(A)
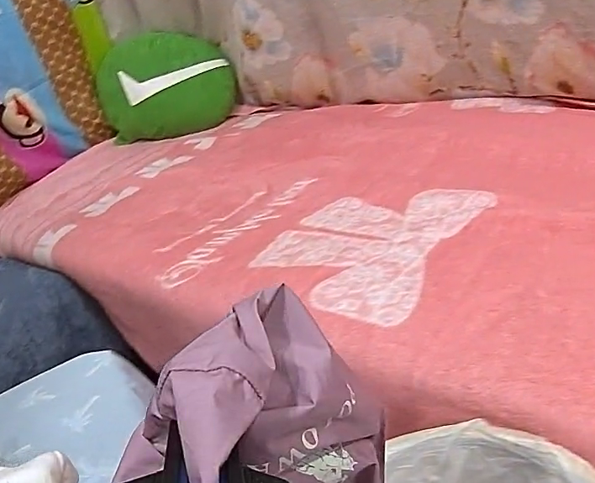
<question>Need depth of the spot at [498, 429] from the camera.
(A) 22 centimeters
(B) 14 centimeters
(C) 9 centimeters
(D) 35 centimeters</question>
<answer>(D) 35 centimeters</answer>
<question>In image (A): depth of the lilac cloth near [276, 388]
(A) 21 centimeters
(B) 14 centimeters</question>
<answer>(B) 14 centimeters</answer>
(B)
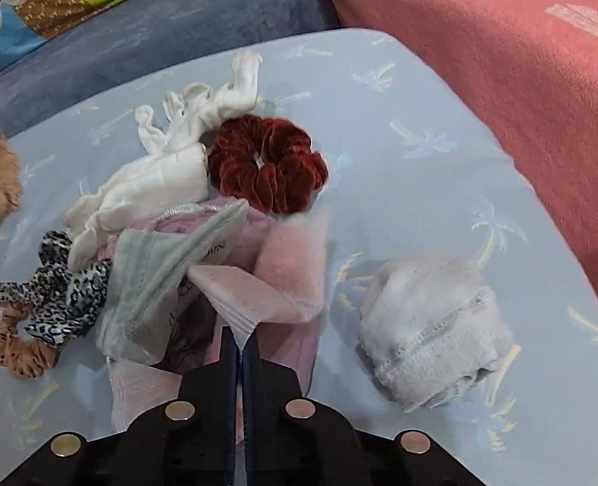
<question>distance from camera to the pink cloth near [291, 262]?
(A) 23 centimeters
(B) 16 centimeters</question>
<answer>(B) 16 centimeters</answer>
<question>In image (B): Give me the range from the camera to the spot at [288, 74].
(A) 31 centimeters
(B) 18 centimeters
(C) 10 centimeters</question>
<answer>(A) 31 centimeters</answer>
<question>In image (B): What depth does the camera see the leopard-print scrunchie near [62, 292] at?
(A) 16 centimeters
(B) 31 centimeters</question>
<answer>(A) 16 centimeters</answer>
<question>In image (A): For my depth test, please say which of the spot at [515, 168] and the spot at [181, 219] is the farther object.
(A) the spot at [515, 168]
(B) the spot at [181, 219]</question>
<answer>(B) the spot at [181, 219]</answer>
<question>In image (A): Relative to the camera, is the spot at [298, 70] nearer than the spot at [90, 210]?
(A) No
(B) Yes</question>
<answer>(A) No</answer>
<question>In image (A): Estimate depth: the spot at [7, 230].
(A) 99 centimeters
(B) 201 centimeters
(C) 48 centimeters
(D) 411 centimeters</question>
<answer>(A) 99 centimeters</answer>
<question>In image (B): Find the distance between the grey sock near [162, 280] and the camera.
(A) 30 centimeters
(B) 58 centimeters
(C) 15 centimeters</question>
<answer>(C) 15 centimeters</answer>
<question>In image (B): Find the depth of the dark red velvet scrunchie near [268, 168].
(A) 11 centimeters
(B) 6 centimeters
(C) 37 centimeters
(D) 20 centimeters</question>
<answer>(D) 20 centimeters</answer>
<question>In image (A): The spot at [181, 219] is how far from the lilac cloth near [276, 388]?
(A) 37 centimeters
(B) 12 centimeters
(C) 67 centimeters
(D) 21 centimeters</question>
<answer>(C) 67 centimeters</answer>
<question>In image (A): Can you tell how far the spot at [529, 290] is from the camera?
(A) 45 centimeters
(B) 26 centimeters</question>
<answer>(A) 45 centimeters</answer>
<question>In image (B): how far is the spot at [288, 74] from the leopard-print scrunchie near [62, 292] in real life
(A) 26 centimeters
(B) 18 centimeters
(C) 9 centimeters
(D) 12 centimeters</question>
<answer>(A) 26 centimeters</answer>
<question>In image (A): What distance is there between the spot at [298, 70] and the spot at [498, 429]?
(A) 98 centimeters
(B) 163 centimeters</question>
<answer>(A) 98 centimeters</answer>
